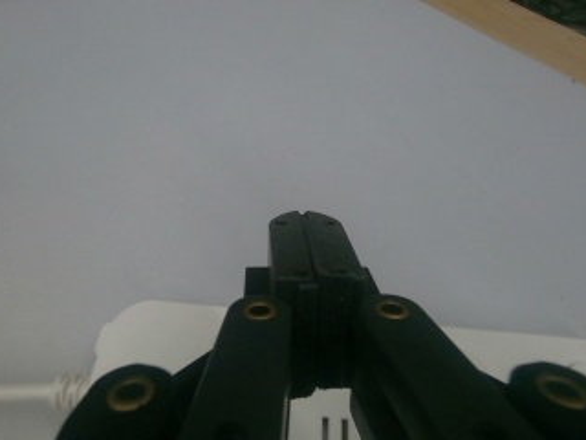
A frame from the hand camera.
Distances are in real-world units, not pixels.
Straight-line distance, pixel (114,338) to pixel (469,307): 15.5 centimeters.
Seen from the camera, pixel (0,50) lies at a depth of 27.2 centimeters.
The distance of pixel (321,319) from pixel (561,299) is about 17.4 centimeters.
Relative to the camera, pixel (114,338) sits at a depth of 13.8 centimeters.
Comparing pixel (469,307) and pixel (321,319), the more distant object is pixel (469,307).
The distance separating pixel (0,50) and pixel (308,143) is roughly 23.8 centimeters.
